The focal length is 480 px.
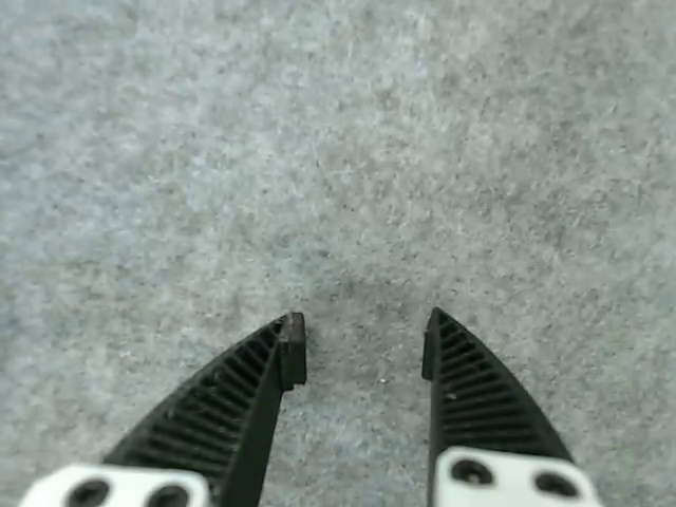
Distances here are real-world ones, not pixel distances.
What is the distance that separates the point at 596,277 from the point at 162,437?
11.9 centimetres

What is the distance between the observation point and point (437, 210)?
5.06 inches

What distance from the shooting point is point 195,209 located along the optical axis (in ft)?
0.404

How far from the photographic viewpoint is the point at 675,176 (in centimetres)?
13.4

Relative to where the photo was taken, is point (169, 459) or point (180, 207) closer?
point (169, 459)

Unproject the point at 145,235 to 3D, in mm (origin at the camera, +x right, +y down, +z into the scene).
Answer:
(-47, -4, 123)

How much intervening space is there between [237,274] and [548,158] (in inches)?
3.50

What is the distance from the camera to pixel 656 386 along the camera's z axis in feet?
0.465

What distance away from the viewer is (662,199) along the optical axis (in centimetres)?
13.4

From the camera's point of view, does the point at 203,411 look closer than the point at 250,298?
Yes

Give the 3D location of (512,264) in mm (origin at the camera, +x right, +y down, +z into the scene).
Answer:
(51, 4, 133)

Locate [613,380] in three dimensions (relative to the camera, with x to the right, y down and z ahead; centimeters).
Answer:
(8.3, 3.8, 14.0)

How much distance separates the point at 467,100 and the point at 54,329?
122mm

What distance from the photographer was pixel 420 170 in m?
0.127

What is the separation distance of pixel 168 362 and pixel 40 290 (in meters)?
0.037

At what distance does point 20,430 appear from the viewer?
0.127 metres

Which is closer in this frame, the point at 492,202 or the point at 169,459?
the point at 169,459

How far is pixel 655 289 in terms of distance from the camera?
0.452 ft

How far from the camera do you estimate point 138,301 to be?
125mm

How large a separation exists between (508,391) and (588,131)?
78 millimetres

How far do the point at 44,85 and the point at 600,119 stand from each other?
142 mm
